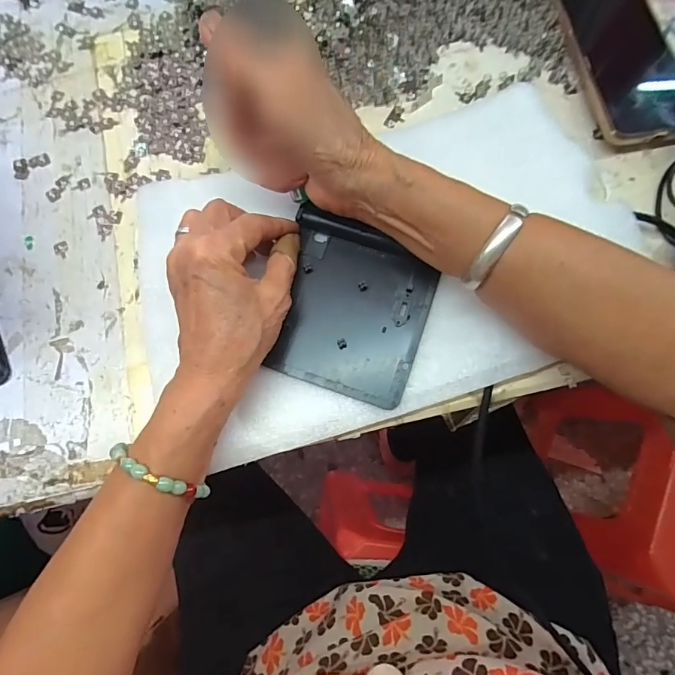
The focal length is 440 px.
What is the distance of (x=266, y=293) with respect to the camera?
261 millimetres

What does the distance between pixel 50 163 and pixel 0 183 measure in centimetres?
4.2

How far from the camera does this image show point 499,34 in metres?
0.354

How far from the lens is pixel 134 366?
11.93 inches

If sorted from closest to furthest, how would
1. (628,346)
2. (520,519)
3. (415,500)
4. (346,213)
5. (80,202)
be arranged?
1. (628,346)
2. (346,213)
3. (80,202)
4. (520,519)
5. (415,500)

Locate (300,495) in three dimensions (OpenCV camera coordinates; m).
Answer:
(-0.089, 0.382, 1.060)

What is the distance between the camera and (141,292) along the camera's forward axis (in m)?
0.312

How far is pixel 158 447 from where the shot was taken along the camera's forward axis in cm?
23.9

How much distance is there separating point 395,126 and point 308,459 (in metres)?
0.861

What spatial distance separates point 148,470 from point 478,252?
0.711 ft

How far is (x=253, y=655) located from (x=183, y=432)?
27.7 centimetres

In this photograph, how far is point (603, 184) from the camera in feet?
1.059

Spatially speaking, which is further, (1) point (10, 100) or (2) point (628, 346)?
(1) point (10, 100)

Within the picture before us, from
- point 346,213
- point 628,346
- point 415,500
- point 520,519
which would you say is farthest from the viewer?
point 415,500

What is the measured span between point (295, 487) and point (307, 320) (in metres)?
0.868

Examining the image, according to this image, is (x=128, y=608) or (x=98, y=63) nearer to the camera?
(x=128, y=608)

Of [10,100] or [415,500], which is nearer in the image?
[10,100]

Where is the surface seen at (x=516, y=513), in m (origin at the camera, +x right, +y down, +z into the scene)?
(0.188, 0.185, 0.461)

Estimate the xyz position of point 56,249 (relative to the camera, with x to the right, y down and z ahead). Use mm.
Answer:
(-211, -66, 328)

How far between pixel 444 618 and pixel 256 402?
22.4cm

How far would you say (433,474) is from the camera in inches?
20.79

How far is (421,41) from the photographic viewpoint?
0.353 metres

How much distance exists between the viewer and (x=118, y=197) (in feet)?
1.101
